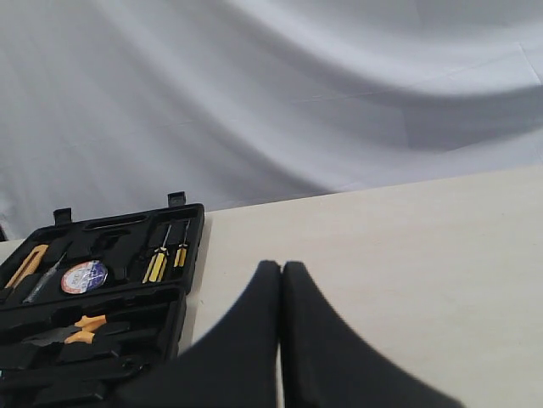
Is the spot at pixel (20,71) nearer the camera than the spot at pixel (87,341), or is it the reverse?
the spot at pixel (87,341)
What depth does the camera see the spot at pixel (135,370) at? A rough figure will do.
around 38 centimetres
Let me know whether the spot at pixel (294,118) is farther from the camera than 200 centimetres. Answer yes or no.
no
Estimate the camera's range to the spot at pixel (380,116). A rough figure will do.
around 98 centimetres
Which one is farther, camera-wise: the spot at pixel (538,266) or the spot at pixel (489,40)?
the spot at pixel (489,40)
